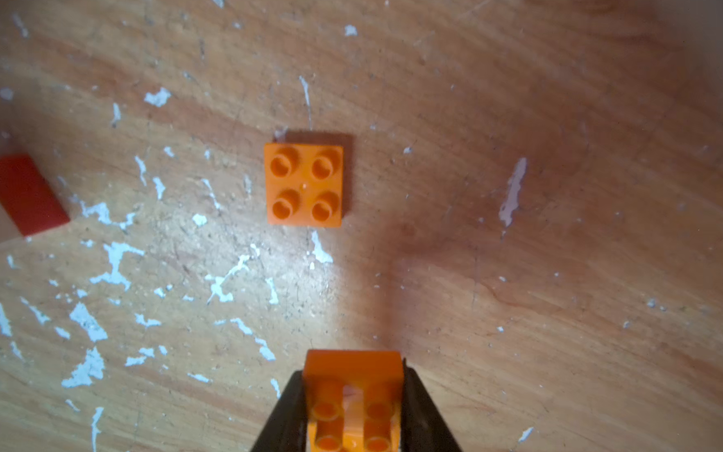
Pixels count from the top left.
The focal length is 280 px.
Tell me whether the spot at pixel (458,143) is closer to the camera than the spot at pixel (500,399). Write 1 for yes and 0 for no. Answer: 1
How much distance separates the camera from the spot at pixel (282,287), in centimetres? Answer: 13.8 centimeters
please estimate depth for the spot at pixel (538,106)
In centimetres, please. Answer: 11.2 centimeters
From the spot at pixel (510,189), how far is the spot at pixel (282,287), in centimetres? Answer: 11.5 centimeters
